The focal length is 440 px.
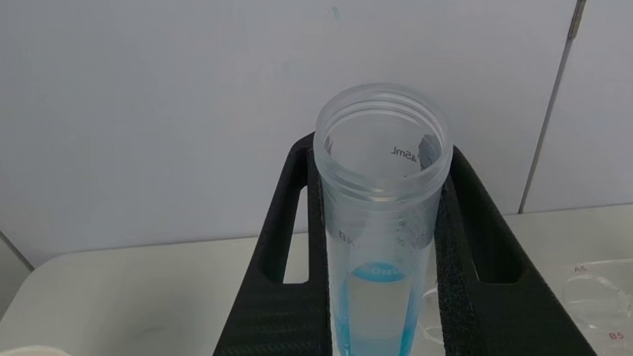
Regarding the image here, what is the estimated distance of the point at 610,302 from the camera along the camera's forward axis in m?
0.29

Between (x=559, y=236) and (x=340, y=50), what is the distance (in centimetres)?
22.3

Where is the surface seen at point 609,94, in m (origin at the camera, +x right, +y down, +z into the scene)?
(0.192, -0.055, 0.274)

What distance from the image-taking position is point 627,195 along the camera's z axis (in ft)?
1.12

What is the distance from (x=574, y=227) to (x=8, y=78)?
0.41 m

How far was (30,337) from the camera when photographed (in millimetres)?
332

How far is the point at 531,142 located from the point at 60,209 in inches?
14.12

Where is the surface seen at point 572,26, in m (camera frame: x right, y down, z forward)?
(0.149, -0.088, 0.243)

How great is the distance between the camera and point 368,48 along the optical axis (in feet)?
0.84

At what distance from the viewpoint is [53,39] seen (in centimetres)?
25.2

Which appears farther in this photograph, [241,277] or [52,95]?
[241,277]

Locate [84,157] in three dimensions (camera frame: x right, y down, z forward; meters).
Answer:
(-0.163, -0.015, 0.316)

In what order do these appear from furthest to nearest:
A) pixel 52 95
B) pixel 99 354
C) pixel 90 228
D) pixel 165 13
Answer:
pixel 90 228, pixel 99 354, pixel 52 95, pixel 165 13

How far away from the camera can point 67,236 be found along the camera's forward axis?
0.38 m

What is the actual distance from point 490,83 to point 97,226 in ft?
1.05

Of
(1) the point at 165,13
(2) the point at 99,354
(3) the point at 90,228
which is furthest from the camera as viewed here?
(3) the point at 90,228

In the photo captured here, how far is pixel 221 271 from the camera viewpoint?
0.36m

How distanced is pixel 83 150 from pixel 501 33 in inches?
11.20

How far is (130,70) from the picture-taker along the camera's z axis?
0.872ft

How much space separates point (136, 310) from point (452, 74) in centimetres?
28.1

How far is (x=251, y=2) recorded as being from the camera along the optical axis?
0.24 m

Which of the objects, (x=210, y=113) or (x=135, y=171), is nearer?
(x=210, y=113)

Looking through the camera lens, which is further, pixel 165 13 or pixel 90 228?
pixel 90 228
